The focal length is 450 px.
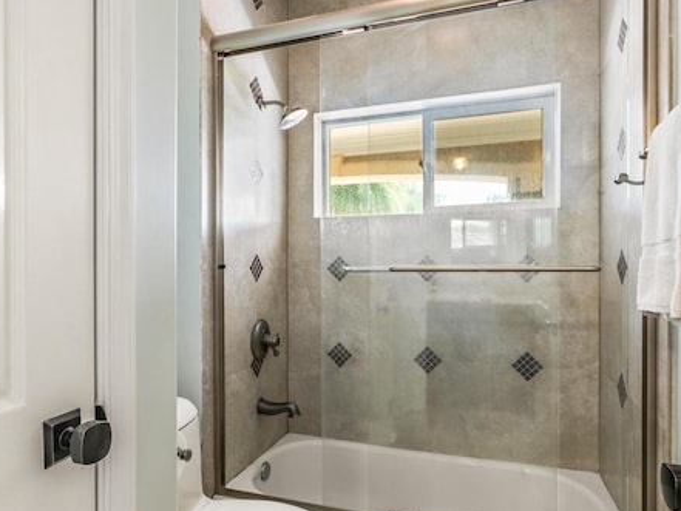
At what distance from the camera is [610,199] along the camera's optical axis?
68.0 inches

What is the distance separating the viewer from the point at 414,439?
2.00 m

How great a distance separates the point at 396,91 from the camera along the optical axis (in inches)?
78.8

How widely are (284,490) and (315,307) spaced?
0.82 metres

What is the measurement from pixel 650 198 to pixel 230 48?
1543mm

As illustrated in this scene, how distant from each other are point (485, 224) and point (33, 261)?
1710 mm

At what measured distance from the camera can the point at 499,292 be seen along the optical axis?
1.93 metres

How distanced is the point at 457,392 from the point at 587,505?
599 mm

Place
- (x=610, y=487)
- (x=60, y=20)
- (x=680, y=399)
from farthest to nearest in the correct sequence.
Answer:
(x=610, y=487) → (x=680, y=399) → (x=60, y=20)

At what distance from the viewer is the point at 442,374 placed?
1.99m

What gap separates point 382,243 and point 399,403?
721 millimetres

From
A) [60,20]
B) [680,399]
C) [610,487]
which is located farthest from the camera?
[610,487]

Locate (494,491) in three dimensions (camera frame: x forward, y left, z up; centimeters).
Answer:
(190, -65, -100)

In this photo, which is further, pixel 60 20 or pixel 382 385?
pixel 382 385

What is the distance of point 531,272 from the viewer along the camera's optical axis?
187cm

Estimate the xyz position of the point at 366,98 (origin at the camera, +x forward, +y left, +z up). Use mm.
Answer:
(2008, -111, 688)

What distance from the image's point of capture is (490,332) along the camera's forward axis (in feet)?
6.37

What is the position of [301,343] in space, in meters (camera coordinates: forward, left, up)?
(2.18, 0.19, -0.43)

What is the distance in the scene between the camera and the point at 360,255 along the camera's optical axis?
204cm

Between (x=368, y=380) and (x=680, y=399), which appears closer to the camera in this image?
(x=680, y=399)

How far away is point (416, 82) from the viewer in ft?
6.54

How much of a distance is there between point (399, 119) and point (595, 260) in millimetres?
993

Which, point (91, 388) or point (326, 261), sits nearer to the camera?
point (91, 388)
